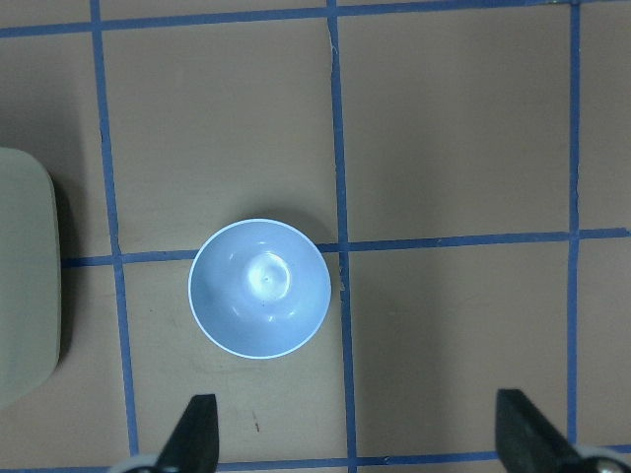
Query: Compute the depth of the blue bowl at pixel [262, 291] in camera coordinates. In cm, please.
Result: Close to 48.6 cm.
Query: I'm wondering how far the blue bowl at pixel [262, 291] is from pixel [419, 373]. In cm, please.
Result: I'd say 19.1 cm.
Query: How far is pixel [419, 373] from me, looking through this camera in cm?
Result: Depth: 49.4 cm.
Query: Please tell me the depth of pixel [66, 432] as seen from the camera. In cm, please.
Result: 50.5 cm from the camera.
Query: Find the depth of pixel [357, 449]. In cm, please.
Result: Close to 50.4 cm.
